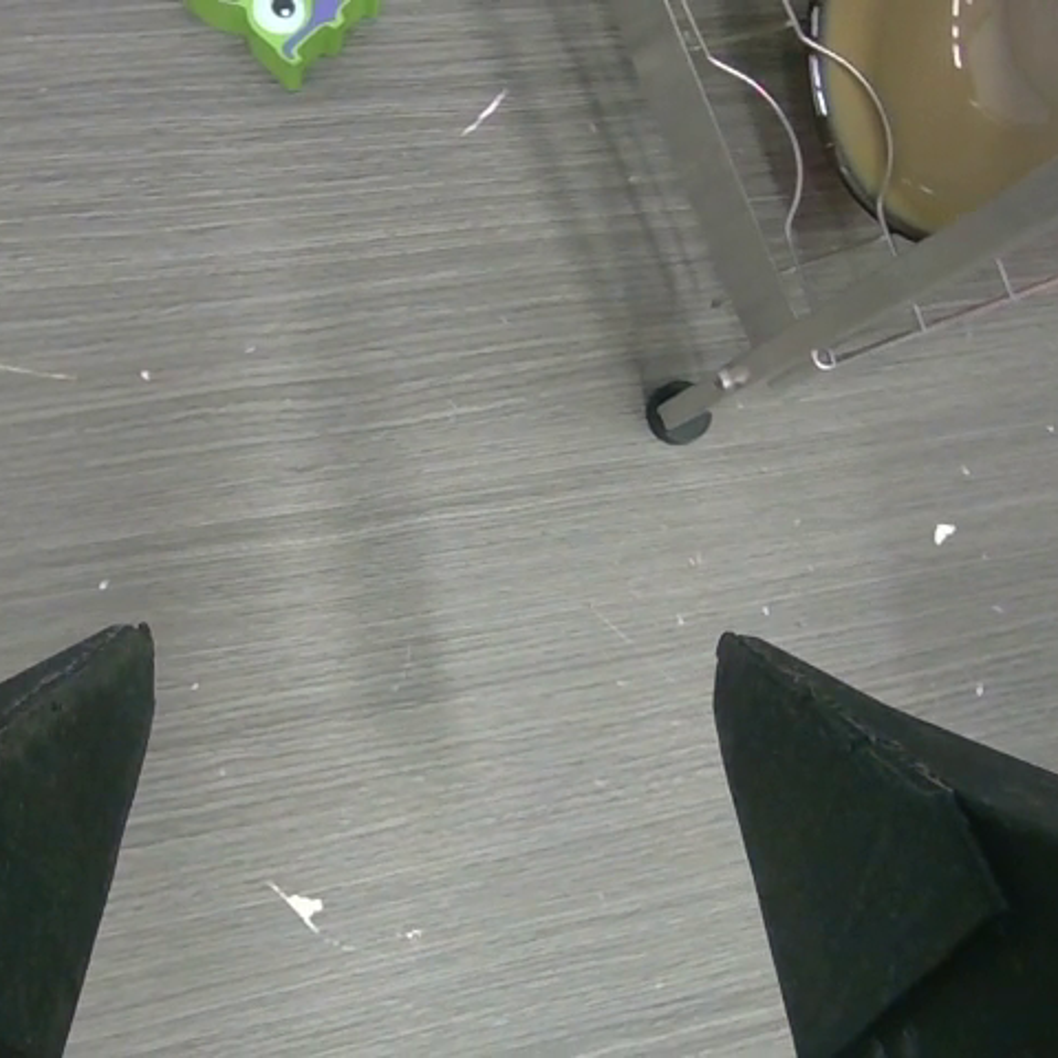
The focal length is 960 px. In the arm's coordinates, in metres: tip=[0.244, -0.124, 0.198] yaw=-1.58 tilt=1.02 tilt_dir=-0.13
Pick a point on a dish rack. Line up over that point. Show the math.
Dish rack: at (904, 296)
Spot straight below the gripper: (341, 658)
Error right in the image: about 0.117 m
Error up in the image: about 0.081 m
Image right, in the arm's axes = (cos(yaw), sin(yaw)) = (cos(-1.58), sin(-1.58)) = (-0.009, -1.000)
Image up, in the arm's axes = (-sin(yaw), cos(yaw)) = (1.000, -0.009)
Move = error right * image right + error up * image up = 0.117 * (-0.009, -1.000) + 0.081 * (1.000, -0.009) = (0.080, -0.118) m
New position = tip + move = (0.244, -0.124) + (0.080, -0.118) = (0.324, -0.242) m
Distance to move = sqrt(0.080^2 + (-0.118)^2) = 0.143 m
Lined up to begin with (within 0.02 m)? 0.143 >= 0.02, so no
